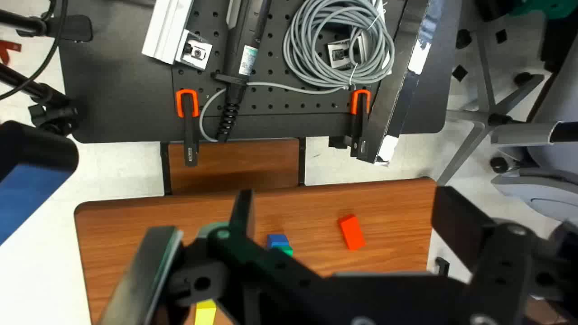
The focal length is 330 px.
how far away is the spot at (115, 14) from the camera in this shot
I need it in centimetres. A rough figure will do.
Close to 44 centimetres.

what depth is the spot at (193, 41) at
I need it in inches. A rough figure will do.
It's roughly 18 inches from the lens.

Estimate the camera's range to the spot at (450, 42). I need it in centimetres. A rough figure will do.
Roughly 56 centimetres.

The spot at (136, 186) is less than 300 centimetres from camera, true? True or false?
true

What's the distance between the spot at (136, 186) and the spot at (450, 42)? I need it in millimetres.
About 1117 millimetres apart.

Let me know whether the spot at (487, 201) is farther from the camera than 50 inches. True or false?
true

